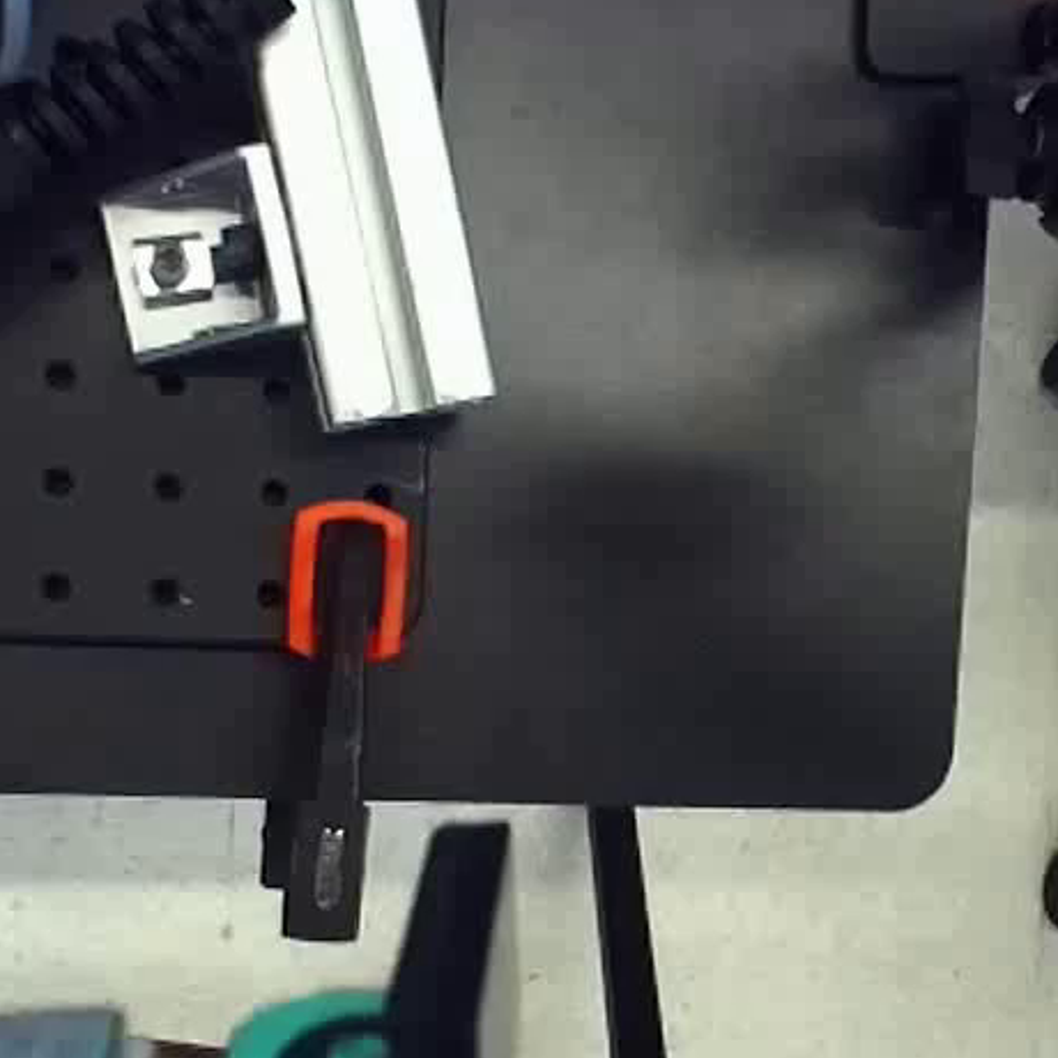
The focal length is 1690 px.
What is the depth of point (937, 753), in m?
0.477
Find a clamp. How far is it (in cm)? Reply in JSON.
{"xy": [353, 537], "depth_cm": 41.4}
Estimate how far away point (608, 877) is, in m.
1.032
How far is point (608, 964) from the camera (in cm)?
101.5
